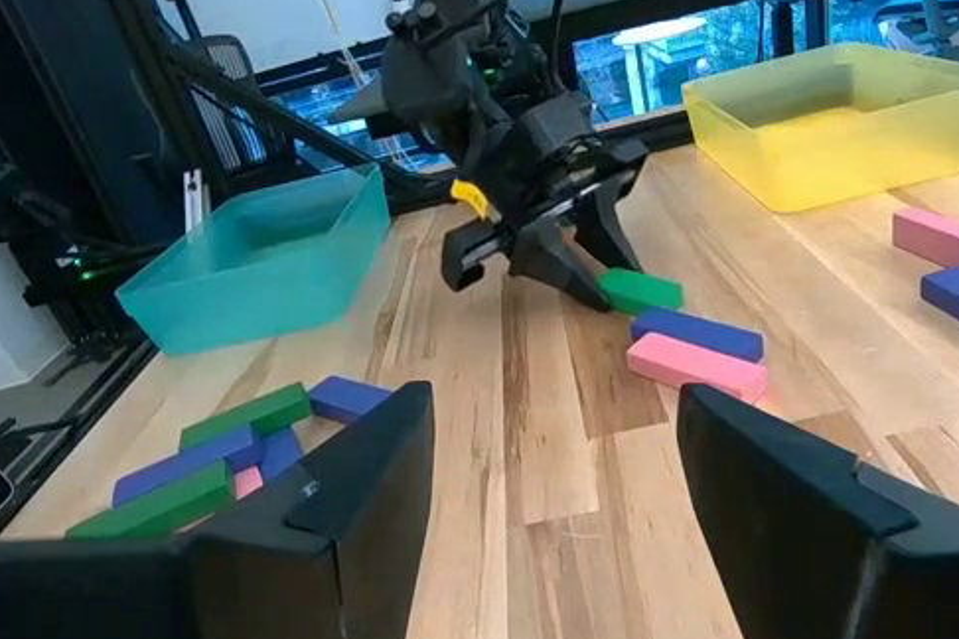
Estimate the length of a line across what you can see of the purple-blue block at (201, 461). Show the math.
Actual span ≈ 7.9 cm
Edges: (114, 490), (260, 442)
Span in the image = √((260 - 114)² + (490 - 442)²) = 154 px
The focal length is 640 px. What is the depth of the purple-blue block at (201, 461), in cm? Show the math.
Depth = focal length × actual span / span in the image = 640 × 7.9 / 154 = 32.8 cm
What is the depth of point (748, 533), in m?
0.08
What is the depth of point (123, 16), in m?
0.65
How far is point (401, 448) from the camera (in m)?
0.08
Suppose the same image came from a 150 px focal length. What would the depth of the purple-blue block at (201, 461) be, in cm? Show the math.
Depth = focal length × actual span / span in the image = 150 × 7.9 / 154 = 7.7 cm
